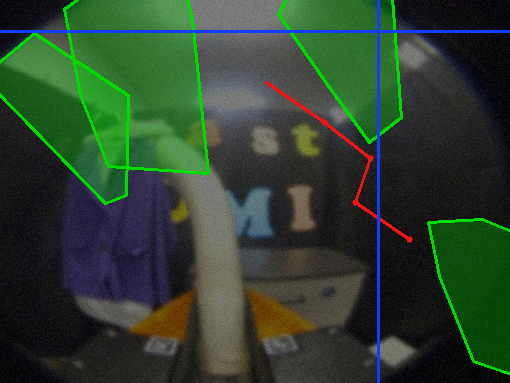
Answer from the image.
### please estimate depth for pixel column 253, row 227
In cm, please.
100.9cm.

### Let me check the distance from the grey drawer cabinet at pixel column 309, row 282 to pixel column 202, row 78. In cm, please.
285.0cm.

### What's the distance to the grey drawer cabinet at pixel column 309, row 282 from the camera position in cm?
42.8cm.

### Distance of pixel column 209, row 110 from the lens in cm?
116.9cm.

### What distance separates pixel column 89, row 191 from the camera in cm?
39.6cm.

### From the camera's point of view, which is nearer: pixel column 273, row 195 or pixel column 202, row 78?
Pixel column 273, row 195.

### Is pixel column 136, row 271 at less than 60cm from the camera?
Yes.

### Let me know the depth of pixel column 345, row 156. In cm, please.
109.1cm.

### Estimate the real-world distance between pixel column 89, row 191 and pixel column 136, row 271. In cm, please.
28.9cm.

